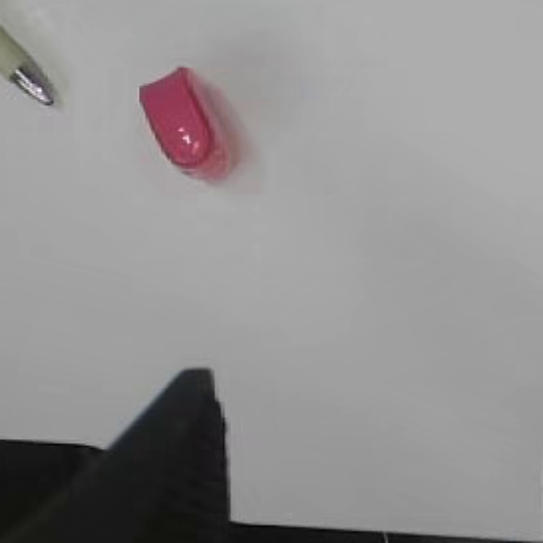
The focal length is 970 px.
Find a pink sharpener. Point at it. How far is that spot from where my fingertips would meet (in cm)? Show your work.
Where the fingertips would meet: pixel (382, 394), depth: about 12.1 cm
Pink sharpener: pixel (191, 136), depth: about 32.8 cm
Forward = object depth - fingertip depth = 32.8 - 12.1 = 20.7 cm
Right of the fingertips: about -6.6 cm
Down from the fingertips: about -4.4 cm
Distance = sqrt(forward^2 + right^2 + down^2) = sqrt(20.7^2 + (-6.6)^2 + (-4.4)^2) = 22.2 cm
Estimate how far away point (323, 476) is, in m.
0.35
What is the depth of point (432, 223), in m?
0.36
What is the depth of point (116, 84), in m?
0.37
